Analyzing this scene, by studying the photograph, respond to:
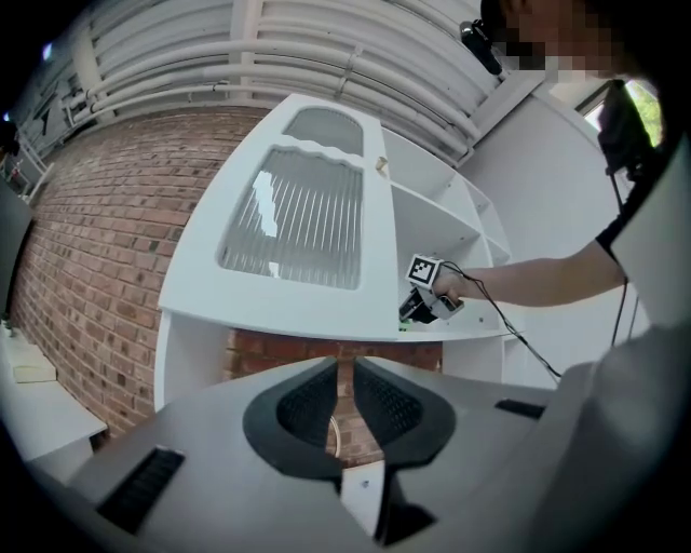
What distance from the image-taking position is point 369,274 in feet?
0.723

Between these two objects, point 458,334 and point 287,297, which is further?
point 458,334

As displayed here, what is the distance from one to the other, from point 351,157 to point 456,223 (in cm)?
35.3

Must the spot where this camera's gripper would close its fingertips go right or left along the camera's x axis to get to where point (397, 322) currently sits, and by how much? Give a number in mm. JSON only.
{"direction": "right", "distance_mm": 64}

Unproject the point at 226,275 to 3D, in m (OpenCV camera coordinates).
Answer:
(-0.133, -0.001, 0.160)

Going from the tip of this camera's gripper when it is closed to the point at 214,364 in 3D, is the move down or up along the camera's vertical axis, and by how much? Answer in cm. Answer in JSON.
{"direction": "down", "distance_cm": 12.9}

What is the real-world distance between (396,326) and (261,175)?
0.305m

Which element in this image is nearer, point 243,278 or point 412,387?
point 412,387

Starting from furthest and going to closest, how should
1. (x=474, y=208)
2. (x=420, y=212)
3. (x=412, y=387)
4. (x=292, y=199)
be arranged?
(x=474, y=208) → (x=420, y=212) → (x=292, y=199) → (x=412, y=387)

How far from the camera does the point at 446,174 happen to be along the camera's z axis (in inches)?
22.15

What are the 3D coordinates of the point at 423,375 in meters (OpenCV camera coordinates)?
(0.042, 0.052, 0.074)

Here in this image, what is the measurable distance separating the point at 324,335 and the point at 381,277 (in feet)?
0.362

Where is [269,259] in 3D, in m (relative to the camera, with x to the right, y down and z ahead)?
(-0.092, -0.020, 0.188)

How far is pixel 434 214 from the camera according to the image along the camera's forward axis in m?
0.400

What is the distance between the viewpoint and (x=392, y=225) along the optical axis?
10.32 inches

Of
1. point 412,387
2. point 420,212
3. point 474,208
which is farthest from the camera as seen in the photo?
point 474,208

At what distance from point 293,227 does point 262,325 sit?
0.432 ft

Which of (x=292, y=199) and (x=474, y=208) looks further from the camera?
(x=474, y=208)

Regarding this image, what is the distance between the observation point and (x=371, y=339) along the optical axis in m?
0.197

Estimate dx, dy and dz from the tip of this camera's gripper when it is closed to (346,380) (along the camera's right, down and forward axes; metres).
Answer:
(-0.005, 0.279, 0.358)

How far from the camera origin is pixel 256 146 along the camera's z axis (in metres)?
0.224

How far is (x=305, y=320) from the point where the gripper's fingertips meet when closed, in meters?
0.084

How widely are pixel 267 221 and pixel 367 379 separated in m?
0.213

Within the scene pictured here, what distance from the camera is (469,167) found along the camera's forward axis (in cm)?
107.5

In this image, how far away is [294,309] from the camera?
17.5 centimetres

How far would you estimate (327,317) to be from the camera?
185mm

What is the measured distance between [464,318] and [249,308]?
1.945 feet
